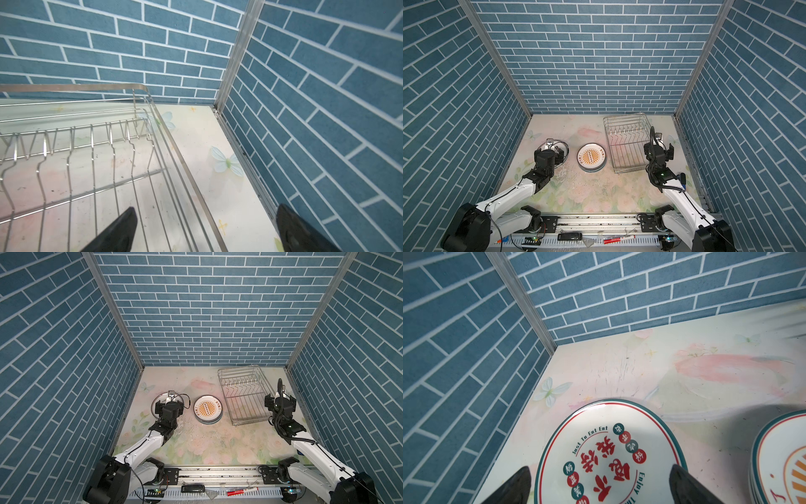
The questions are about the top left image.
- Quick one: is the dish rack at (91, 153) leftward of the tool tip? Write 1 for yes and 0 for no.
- 1
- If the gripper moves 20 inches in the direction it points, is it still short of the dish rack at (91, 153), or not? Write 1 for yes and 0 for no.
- 0
